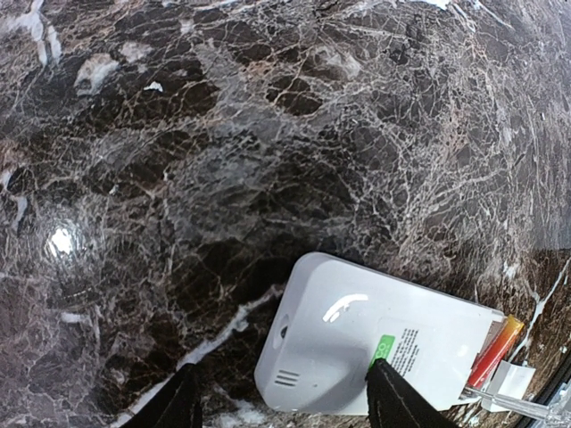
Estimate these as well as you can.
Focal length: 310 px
Question: Tell me: the point at (531, 135) or the point at (492, 322), which is nearer the camera? Reply in plain English.
Answer: The point at (492, 322), I think.

Question: How far off is the point at (351, 310) from whoever took this picture? Reply in plain English.
Answer: 0.091 m or so.

Question: Q: distance between the point at (270, 166) and the point at (531, 135)? Reply in plain English.
Answer: Around 0.180 m.

Question: What's the distance to the point at (478, 349) from the camera position? Reply in plain English.
Answer: Around 0.116 m.

Question: Please tell me the depth of the point at (143, 399) as seen from the camera. Reply in plain English.
Answer: The depth is 0.090 m.

